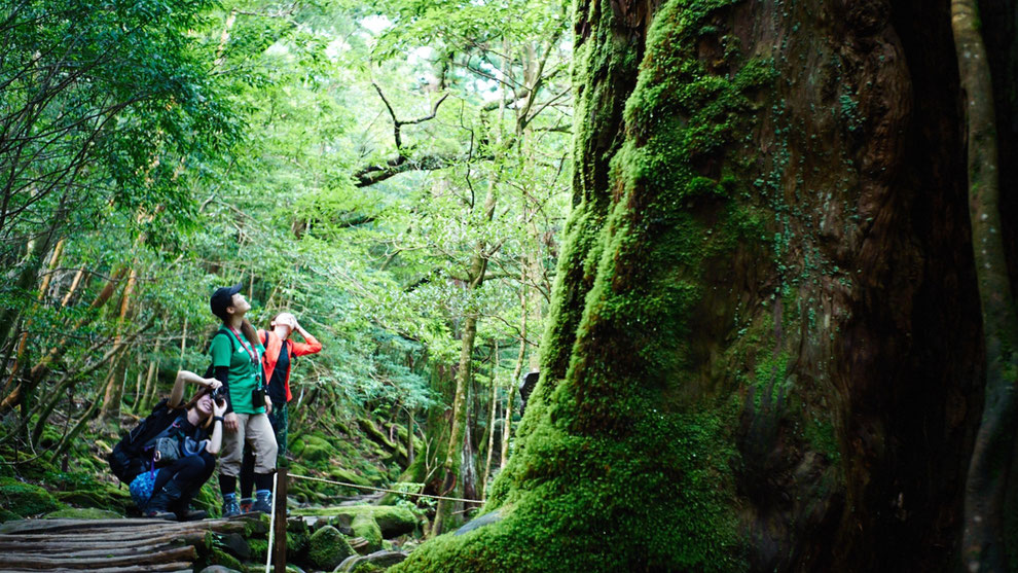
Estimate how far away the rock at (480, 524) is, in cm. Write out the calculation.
Edge pixels: (455, 531), (501, 514)
True size: about 20.7 cm
Size in pixels = sqrt((501 - 455)^2 + (531 - 514)^2) = 49 px
Focal length: about 660 px
Depth = focal length * true size / size in pixels = 660 * 20.7 / 49 = 278.8 cm
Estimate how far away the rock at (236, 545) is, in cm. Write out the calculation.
Edge pixels: (219, 536), (250, 555)
True size: about 31.6 cm
Size in pixels = sqrt((250 - 219)^2 + (555 - 536)^2) = 36 px
Depth = focal length * true size / size in pixels = 660 * 31.6 / 36 = 579.3 cm
